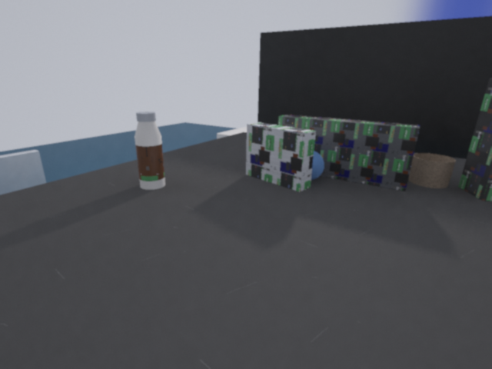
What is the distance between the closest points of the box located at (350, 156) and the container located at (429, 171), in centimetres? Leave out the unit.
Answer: 2.2
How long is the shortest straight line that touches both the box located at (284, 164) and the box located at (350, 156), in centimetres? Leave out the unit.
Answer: 4.7
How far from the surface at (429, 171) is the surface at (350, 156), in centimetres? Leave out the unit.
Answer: 13.9
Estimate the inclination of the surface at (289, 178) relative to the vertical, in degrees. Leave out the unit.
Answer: 0
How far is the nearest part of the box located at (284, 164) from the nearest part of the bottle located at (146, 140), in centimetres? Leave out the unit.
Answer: 15.8
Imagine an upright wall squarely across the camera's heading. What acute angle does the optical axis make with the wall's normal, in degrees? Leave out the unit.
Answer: 20
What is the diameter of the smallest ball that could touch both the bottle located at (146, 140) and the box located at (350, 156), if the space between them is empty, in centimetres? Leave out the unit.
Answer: 23.7
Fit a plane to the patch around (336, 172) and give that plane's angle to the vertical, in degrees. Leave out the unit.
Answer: 0
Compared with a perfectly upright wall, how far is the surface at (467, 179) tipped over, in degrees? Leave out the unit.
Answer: 0
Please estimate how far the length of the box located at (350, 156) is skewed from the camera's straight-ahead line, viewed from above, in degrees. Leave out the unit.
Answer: 60
